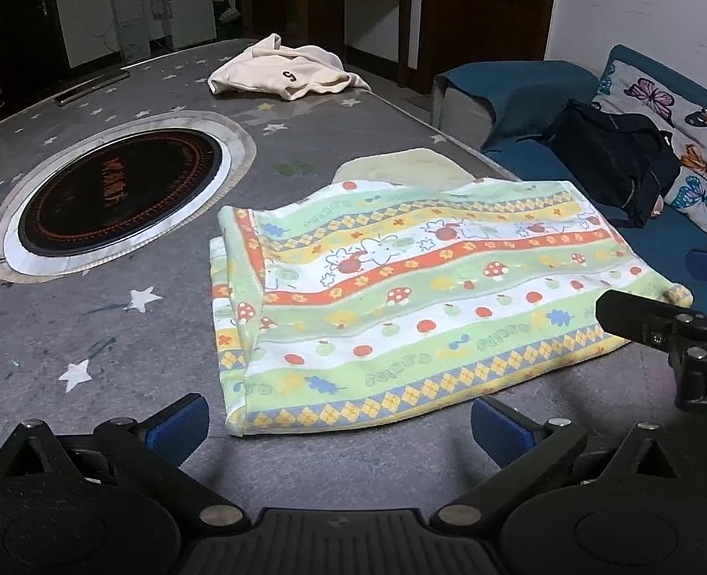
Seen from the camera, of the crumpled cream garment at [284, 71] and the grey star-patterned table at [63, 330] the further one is the crumpled cream garment.
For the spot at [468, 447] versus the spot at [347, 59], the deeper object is the spot at [347, 59].
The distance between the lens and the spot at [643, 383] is 20.5 cm.
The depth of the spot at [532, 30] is 166.5 cm.
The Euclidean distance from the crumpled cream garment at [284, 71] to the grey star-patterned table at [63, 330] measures 43.1 cm.
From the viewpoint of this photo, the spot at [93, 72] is 338.6 cm away.
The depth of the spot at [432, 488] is 16.9 cm.
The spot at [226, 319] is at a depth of 22.0 cm.
